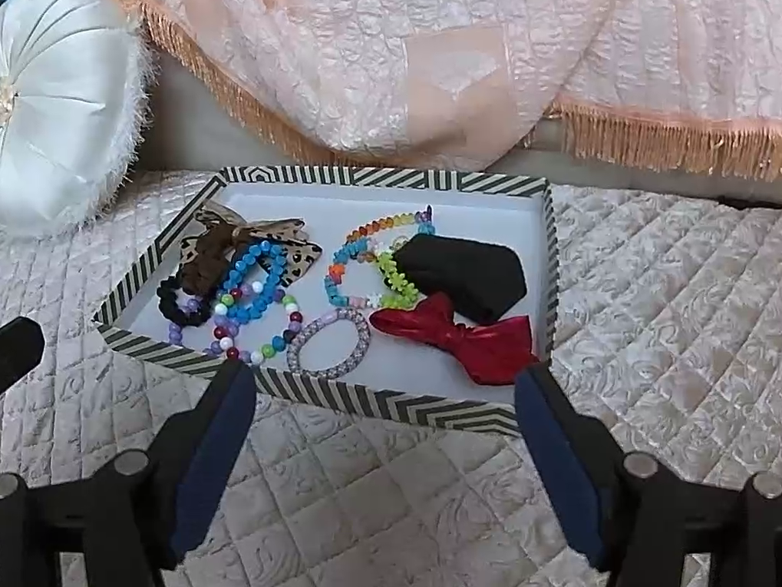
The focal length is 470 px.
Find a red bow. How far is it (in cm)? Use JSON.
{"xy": [463, 336], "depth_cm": 28.4}
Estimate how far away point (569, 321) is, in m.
0.312
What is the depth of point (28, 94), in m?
0.437
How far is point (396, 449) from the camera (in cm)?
25.6
